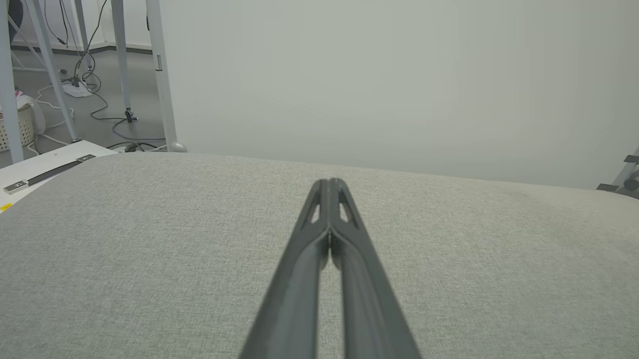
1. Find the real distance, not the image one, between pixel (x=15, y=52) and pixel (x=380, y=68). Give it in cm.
257.1 cm
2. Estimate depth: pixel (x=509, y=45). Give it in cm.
51.0 cm
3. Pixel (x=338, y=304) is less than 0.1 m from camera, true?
No
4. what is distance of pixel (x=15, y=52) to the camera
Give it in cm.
169.7 cm
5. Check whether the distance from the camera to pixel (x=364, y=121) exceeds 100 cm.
No
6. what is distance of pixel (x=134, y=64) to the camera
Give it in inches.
77.7 in
